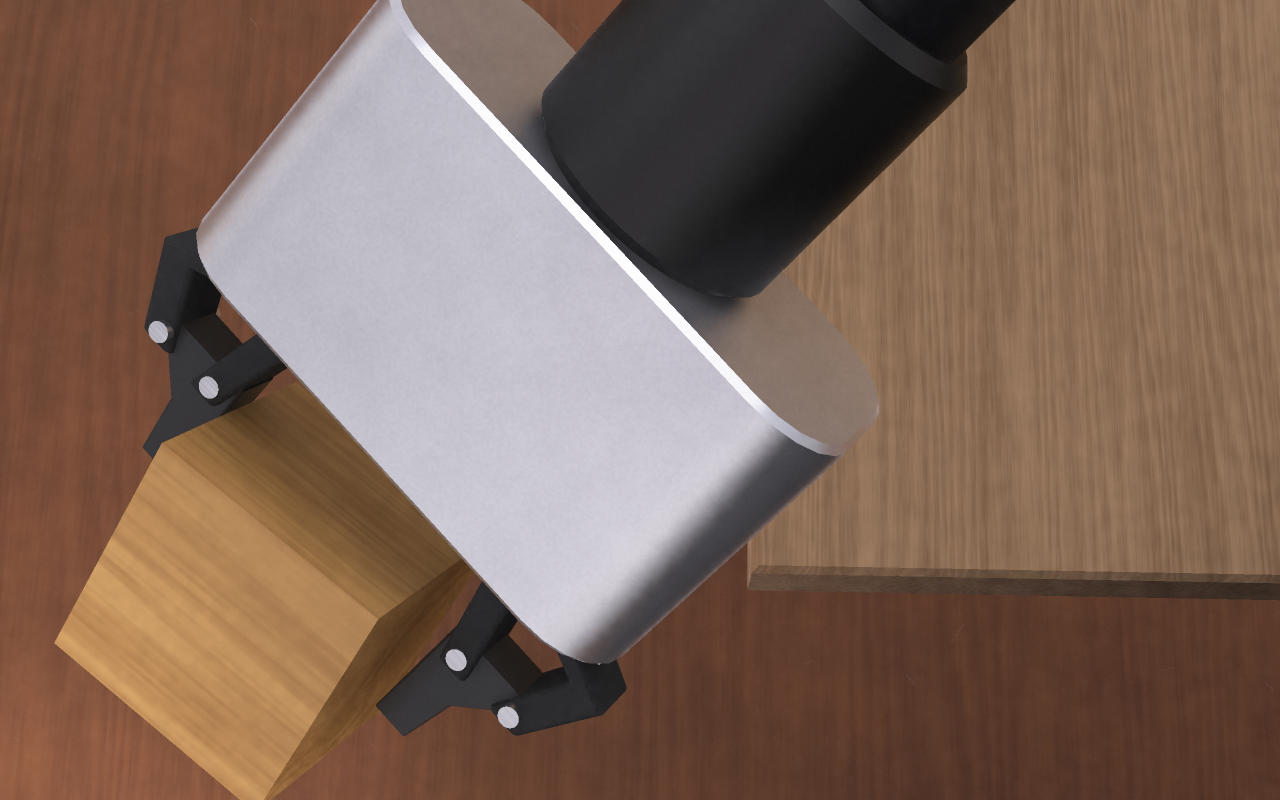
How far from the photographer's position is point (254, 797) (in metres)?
0.367

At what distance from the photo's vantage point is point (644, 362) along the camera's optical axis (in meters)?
0.314

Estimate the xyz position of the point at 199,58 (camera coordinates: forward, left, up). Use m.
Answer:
(1.407, 0.331, 0.257)

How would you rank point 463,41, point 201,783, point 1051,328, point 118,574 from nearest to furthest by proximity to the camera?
point 463,41, point 118,574, point 1051,328, point 201,783

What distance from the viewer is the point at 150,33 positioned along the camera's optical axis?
141.3 cm

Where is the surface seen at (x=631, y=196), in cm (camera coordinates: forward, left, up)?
(30.8, 0.1, 3.3)

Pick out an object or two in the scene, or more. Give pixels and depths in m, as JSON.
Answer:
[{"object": "block", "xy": [262, 592], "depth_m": 0.354}]

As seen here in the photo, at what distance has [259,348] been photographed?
1.189 ft

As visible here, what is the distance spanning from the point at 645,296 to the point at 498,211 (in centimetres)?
2.9

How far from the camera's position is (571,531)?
1.072 ft

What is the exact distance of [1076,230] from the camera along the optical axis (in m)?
0.542

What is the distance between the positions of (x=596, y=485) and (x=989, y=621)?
3.287 ft

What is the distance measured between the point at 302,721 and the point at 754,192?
137mm

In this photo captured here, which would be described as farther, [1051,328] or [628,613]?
[1051,328]

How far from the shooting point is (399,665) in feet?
1.303

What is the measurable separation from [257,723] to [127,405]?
3.328ft

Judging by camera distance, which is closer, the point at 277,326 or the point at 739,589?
the point at 277,326

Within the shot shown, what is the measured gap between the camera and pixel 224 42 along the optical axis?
4.627ft
